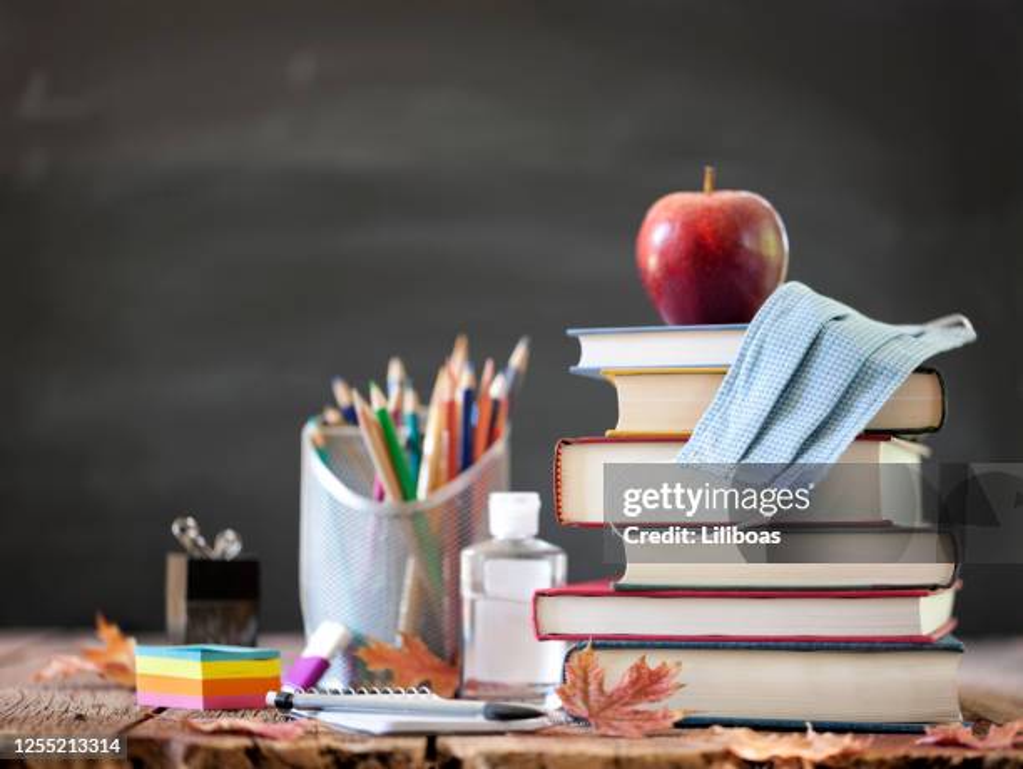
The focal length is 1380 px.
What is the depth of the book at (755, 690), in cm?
83.7
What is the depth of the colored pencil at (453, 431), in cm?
114.2
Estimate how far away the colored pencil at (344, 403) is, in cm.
122.5
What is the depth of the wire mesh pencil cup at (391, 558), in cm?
112.1
